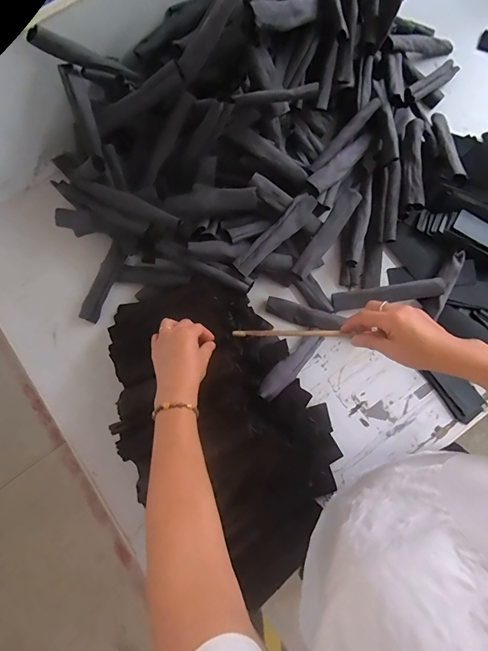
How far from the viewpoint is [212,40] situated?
0.523 meters

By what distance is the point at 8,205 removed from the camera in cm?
73.2

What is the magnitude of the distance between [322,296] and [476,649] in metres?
0.534

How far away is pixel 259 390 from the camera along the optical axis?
21.65 inches

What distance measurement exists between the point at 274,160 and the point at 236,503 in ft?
1.842

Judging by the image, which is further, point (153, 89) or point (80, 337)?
point (80, 337)

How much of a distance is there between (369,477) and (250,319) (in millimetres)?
308

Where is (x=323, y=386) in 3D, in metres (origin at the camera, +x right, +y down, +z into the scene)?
(0.143, 0.110, 0.648)

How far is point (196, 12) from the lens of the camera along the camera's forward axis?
591mm

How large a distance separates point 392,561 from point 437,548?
31 millimetres

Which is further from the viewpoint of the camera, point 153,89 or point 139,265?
point 139,265

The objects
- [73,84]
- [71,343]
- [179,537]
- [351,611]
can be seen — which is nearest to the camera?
[351,611]

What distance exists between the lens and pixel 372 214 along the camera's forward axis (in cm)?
67.9

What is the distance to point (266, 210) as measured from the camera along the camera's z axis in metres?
0.641

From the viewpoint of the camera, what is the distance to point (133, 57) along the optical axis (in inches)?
24.48

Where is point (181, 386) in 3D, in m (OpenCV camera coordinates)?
(-0.083, 0.080, 0.473)

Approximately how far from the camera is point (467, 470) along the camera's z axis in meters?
0.332

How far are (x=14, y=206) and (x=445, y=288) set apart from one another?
84.9 cm

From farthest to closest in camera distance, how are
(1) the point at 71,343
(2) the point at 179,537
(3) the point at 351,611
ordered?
1. (1) the point at 71,343
2. (2) the point at 179,537
3. (3) the point at 351,611

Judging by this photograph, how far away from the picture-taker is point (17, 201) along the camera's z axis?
73.6cm

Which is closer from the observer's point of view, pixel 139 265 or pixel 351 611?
pixel 351 611

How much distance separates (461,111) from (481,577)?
2.936 ft

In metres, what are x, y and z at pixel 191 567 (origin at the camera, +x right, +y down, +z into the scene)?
(-0.046, 0.211, 0.315)
